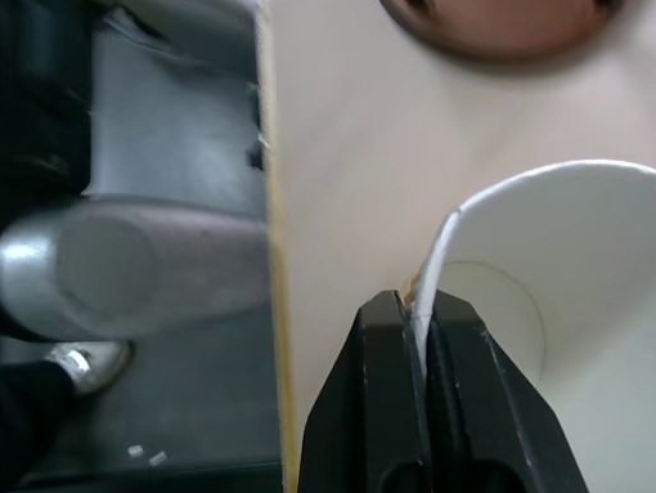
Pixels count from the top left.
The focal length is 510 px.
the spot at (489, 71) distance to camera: 7 inches
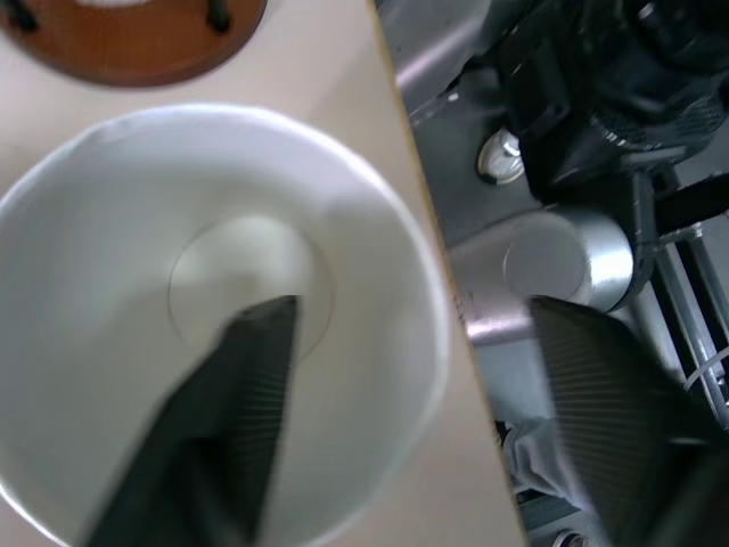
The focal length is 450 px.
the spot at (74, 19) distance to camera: 6 inches
